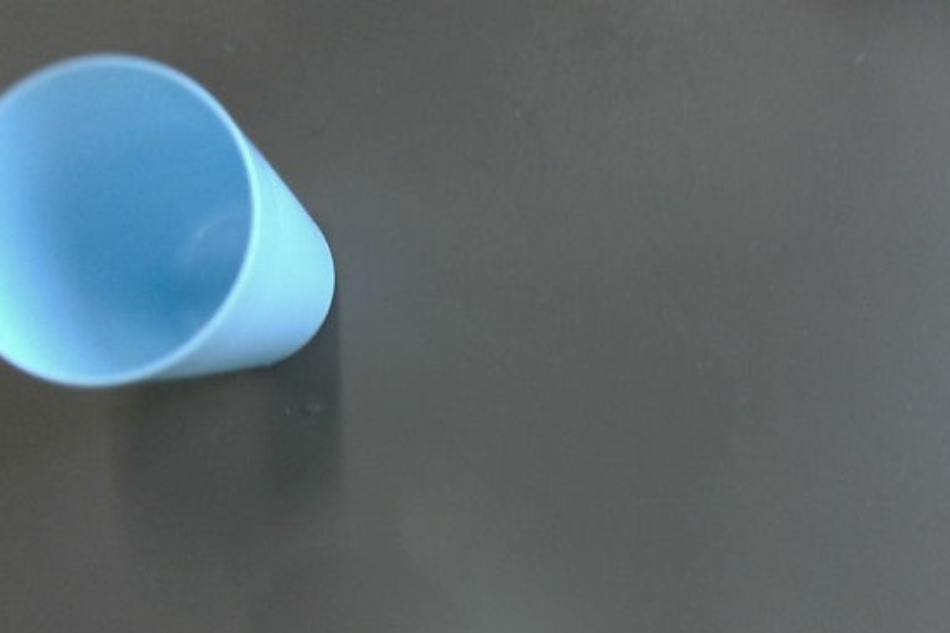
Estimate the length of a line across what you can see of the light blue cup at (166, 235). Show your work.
True size ~ 6.9 cm
Edges: (166, 66), (166, 377)
Size in the image = 377 - 66 = 311 px
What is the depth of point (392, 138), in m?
0.231
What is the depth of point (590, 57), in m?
0.227
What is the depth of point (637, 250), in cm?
22.5
